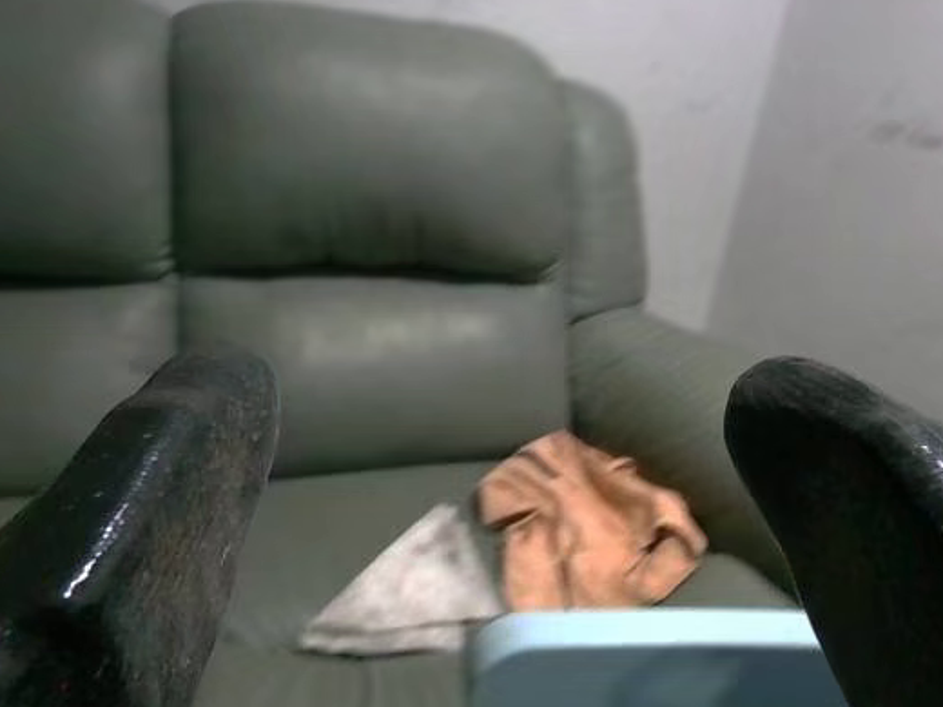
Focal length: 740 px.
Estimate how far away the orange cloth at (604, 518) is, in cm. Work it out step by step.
Physical size ≈ 21.8 cm
Endpoints: (485, 523), (690, 515)
Apparent size = √((690 − 485)² + (523 − 515)²) = 205 px
Distance from the camera = focal length × physical size ÷ apparent size = 740 × 21.8 ÷ 205 = 78.7 cm
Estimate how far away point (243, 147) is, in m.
0.851
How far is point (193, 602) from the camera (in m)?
0.073
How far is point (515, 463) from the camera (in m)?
0.858
